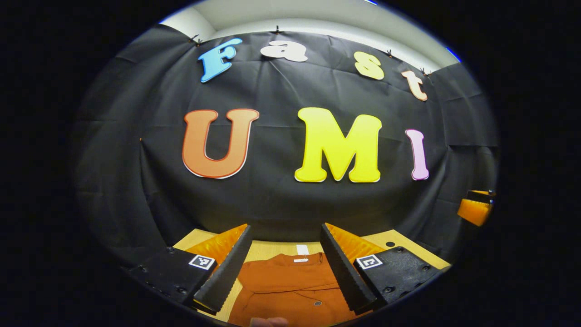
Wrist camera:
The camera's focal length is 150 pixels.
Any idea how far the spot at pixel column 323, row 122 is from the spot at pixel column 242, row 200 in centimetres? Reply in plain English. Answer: I'd say 41.8 centimetres.
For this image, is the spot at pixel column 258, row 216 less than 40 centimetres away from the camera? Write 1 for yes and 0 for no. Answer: 0
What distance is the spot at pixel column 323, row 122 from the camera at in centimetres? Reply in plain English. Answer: 47.6 centimetres from the camera.
